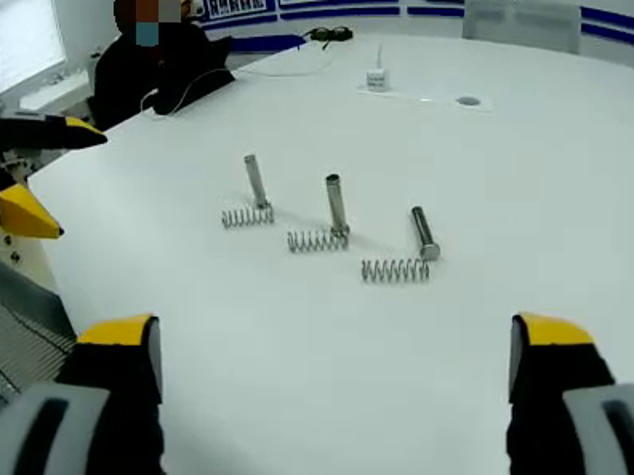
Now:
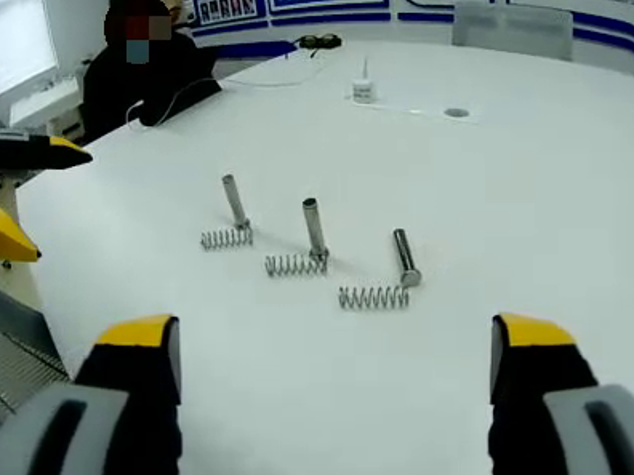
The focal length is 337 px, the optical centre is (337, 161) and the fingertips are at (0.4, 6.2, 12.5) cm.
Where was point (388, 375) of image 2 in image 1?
[410, 345]
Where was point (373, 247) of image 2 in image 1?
[392, 223]
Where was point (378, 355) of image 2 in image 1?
[400, 326]
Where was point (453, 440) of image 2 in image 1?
[468, 427]
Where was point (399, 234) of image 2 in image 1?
[417, 212]
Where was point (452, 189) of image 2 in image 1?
[466, 171]
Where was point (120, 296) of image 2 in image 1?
[140, 274]
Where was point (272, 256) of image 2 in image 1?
[294, 232]
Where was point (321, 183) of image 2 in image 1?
[339, 164]
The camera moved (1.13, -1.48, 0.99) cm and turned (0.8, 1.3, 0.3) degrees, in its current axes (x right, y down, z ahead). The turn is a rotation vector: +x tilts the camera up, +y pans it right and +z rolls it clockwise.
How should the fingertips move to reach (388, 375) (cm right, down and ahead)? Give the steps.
In image 1: (410, 345)
Lens distortion: too large to triangulate
Estimated depth ≈ 18.1 cm
Right of the camera ≈ 3.2 cm
Down from the camera ≈ 13.5 cm
From the fingertips = (right, down, depth) − fingertips = (3.2, 13.5, 18.1) − (0.4, 6.2, 12.5) = (2.8, 7.3, 5.6) cm
Between the fingers? no
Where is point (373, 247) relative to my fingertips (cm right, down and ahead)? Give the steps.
In image 1: (392, 223)
Lens distortion: small
Without the rotation = (392, 223) rotated by (-0.8, -1.3, -0.3) degrees = (385, 227)
Parallax in y = 227 − 247 = -20 px
Pixels from centre = 227 − 161 = 66 px
Depth = (focal length × move down − pixels from centre × move ahead) ÷ parallax = (337 × (-1.48) − 66 × 0.99) ÷ (-20) = (-498.76 − 65.34) ÷ (-20) = -564.1 ÷ (-20) = 28.2 cm
Right of the camera = (x − centre x) × depth ÷ focal length = (373 − 337) × 28.2 ÷ 337 = 3.0 cm
Down from the camera = (y − centre y) × depth ÷ focal length = (247 − 161) × 28.2 ÷ 337 = 7.2 cm
From the fingertips = (right, down, depth) − fingertips = (3.0, 7.2, 28.2) − (0.4, 6.2, 12.5) = (2.6, 1.0, 15.7) cm
Between the fingers? no
